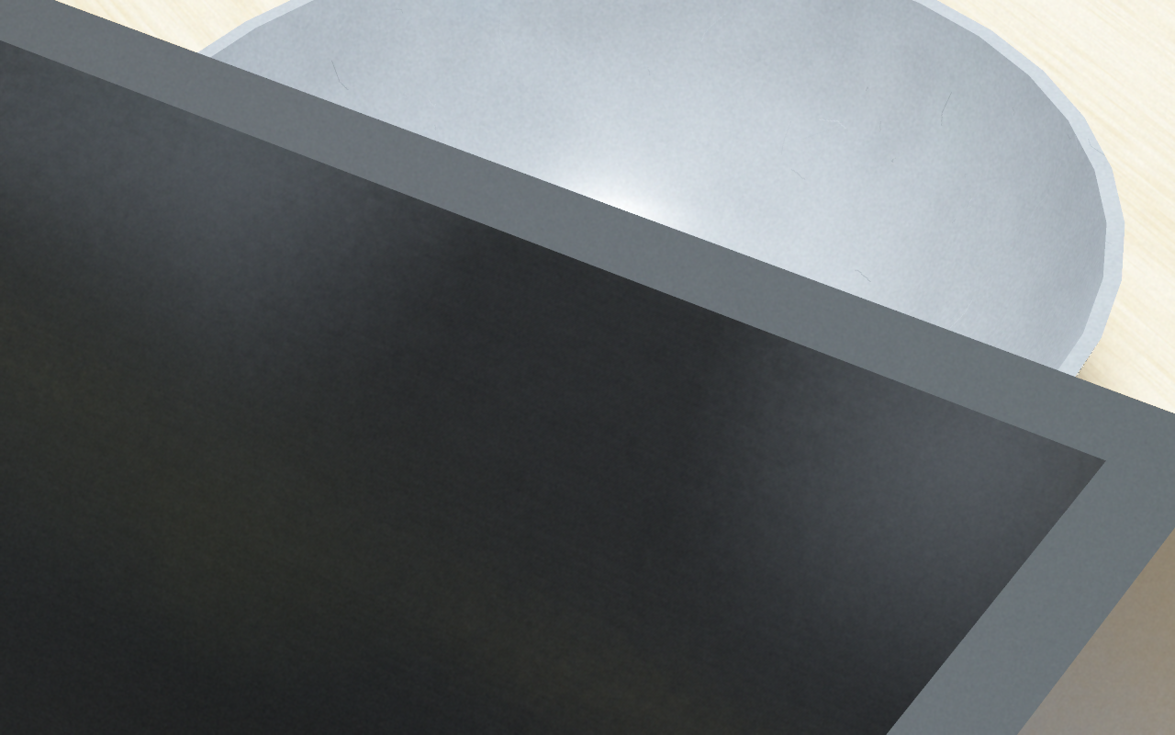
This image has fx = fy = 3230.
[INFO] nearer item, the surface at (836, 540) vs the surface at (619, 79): the surface at (836, 540)
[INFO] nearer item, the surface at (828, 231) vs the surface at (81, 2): the surface at (828, 231)
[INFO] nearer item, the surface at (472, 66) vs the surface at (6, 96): the surface at (6, 96)
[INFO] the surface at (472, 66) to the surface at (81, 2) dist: 122 millimeters
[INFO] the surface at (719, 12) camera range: 606 millimeters
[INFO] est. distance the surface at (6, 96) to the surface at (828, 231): 245 millimeters
